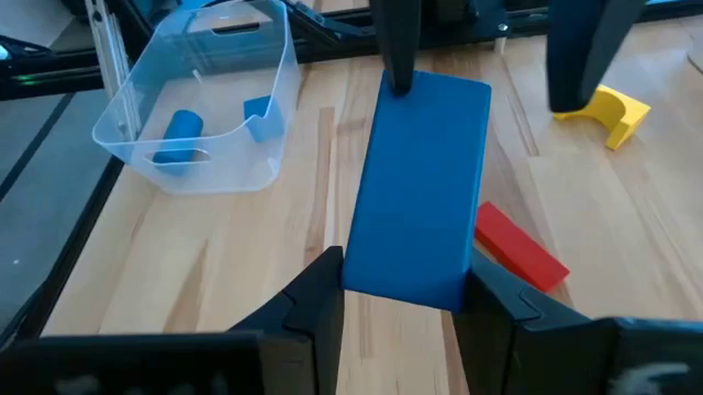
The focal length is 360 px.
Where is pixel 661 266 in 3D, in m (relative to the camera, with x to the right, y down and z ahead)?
(0.209, 0.047, 0.243)

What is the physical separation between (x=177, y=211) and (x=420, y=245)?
12.09 inches

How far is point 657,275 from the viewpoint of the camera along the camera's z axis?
24.0 centimetres

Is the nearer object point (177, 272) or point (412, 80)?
point (412, 80)

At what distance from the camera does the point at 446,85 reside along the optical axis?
9.3 cm

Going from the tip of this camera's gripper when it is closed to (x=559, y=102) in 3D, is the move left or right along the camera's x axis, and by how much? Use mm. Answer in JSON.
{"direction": "right", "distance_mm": 40}

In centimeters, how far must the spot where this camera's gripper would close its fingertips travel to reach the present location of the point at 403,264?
2.4

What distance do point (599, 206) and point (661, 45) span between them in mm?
224

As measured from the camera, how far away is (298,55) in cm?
42.2

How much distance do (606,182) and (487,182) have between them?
0.304 ft

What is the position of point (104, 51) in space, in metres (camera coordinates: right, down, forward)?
(-0.274, -0.159, 0.380)

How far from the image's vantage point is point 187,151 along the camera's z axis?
0.930 feet

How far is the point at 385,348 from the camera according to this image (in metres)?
0.239

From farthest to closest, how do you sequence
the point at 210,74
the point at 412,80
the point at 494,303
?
1. the point at 210,74
2. the point at 412,80
3. the point at 494,303

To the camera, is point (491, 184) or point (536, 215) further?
point (491, 184)

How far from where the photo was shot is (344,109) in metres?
0.377

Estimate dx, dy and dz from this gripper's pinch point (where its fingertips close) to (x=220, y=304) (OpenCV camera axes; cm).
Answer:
(-11.7, 6.3, 16.4)

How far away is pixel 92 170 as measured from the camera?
61.05 inches

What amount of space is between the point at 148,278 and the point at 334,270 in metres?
0.274

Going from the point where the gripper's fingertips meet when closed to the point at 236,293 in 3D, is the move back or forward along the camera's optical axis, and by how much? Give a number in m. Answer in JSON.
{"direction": "forward", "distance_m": 0.168}

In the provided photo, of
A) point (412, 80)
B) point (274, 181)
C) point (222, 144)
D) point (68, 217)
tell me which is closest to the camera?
point (412, 80)

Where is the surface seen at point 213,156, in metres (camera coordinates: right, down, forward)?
(-0.116, -0.034, 0.283)

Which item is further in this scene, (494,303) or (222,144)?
(222,144)

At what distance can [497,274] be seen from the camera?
8.3cm

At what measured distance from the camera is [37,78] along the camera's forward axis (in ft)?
1.567

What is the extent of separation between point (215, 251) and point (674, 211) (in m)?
0.361

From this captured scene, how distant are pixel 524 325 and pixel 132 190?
1.283ft
